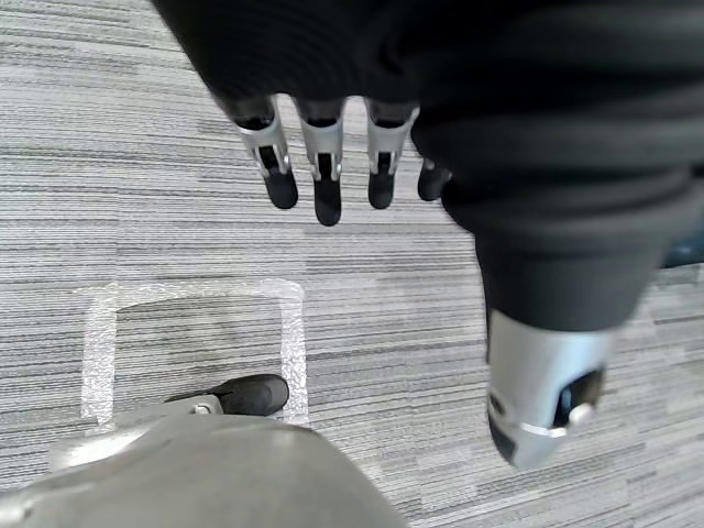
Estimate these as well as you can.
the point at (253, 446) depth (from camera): 179 mm
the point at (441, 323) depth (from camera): 652 mm
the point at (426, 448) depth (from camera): 596 mm
